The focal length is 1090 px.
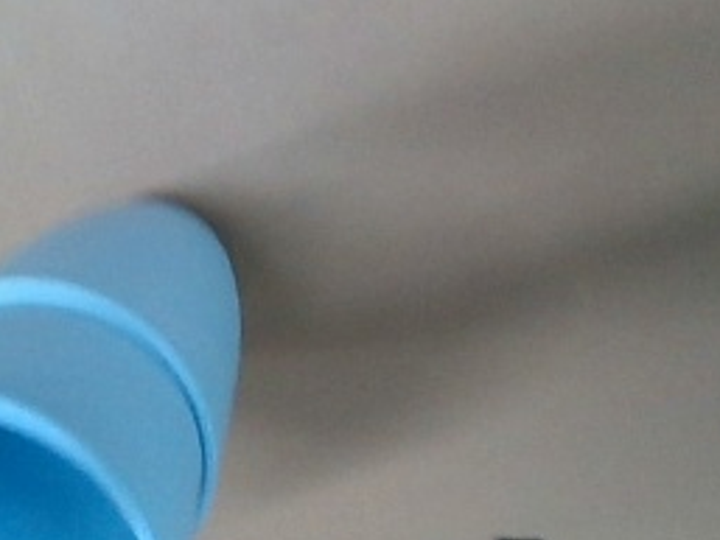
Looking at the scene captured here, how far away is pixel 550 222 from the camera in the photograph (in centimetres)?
32.8

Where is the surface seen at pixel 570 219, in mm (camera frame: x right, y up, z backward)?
(62, 15, -328)

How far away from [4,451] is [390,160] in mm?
151

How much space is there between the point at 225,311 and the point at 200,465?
0.082 metres

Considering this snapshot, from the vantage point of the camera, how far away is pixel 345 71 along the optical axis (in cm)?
31.9

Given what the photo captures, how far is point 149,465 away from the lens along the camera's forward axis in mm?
184

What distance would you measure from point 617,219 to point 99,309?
0.169 m

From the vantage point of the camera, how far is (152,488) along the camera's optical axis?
0.589 ft

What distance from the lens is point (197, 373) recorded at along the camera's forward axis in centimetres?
23.5

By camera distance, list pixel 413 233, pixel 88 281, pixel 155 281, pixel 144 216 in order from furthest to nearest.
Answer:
pixel 413 233, pixel 144 216, pixel 155 281, pixel 88 281

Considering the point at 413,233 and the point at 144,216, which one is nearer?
the point at 144,216

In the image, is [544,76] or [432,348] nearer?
[544,76]

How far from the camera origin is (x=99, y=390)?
18.9 cm

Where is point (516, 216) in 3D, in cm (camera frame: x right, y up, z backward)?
(4.6, 1.6, -32.9)

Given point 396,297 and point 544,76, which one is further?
point 396,297

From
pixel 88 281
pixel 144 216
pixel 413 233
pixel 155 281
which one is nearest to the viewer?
pixel 88 281

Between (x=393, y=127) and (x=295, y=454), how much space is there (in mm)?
113

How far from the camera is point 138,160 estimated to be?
332mm

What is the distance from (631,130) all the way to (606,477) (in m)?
0.111

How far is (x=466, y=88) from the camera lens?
318 mm

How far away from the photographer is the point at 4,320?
20.7cm

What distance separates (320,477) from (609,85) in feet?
0.507

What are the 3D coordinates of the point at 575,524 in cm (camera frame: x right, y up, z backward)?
(6.8, -8.0, -35.9)
